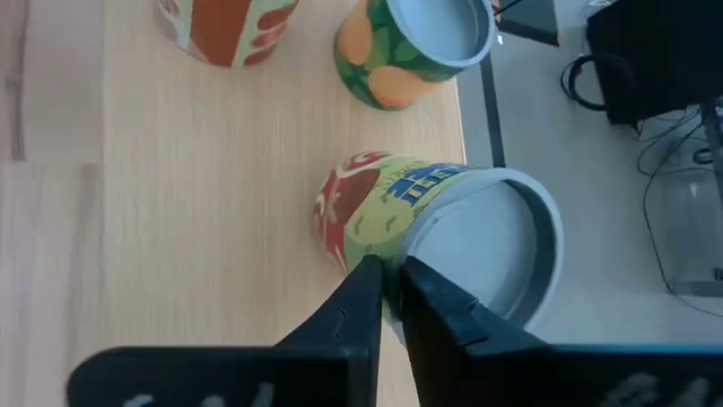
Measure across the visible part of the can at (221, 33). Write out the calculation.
Physical size ≈ 5.4 cm
Edge pixels: (165, 33), (282, 33)
Size in the image = 282 - 165 = 117 px
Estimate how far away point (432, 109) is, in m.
0.237
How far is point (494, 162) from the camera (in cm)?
154.8
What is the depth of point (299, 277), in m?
0.182
